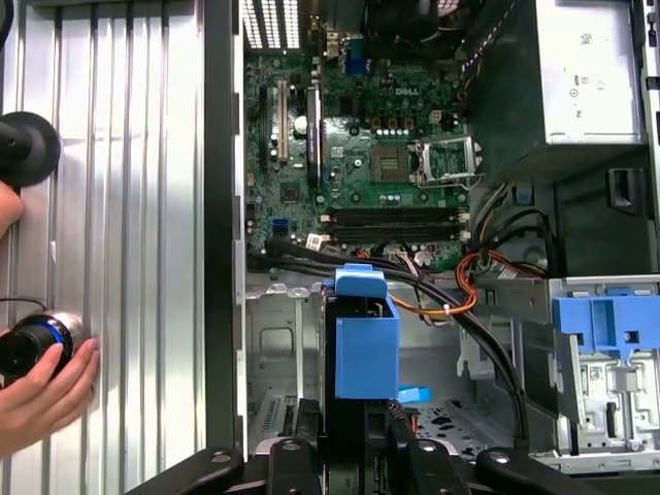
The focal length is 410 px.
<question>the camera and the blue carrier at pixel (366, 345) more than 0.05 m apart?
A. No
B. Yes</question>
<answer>B.</answer>
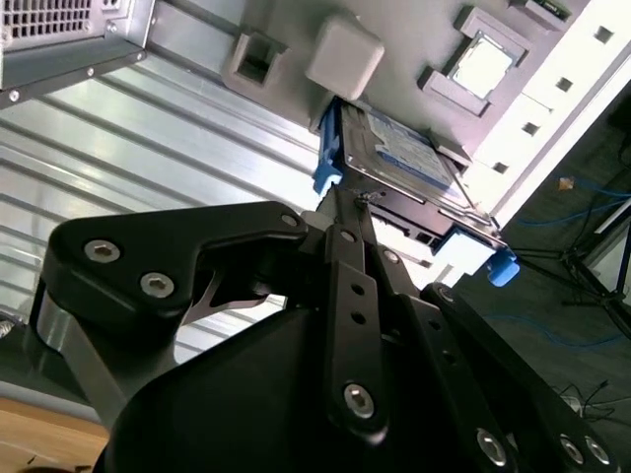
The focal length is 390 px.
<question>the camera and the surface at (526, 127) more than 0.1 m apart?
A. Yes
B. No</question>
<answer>A.</answer>
